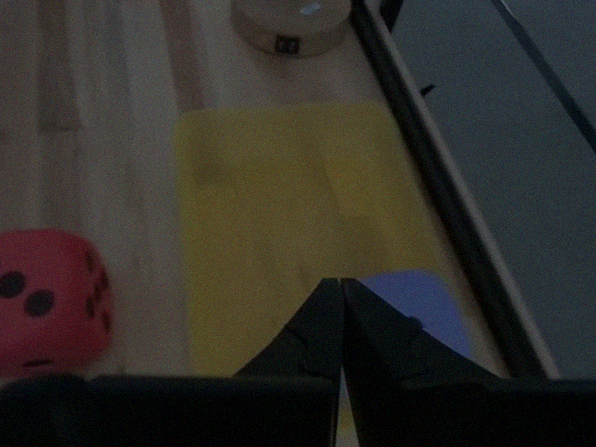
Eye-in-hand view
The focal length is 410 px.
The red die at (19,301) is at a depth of 24.0 centimetres.
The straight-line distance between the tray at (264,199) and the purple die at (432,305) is 18.2 centimetres.
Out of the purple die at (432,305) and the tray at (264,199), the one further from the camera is the tray.
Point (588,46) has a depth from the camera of 196.7 centimetres.
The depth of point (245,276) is 34.9 centimetres.
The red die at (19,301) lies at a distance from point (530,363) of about 37.2 centimetres.
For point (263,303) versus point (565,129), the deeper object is point (565,129).
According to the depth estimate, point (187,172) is 38.6 centimetres from the camera.
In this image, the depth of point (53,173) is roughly 36.9 centimetres.
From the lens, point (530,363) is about 33.2 centimetres away.
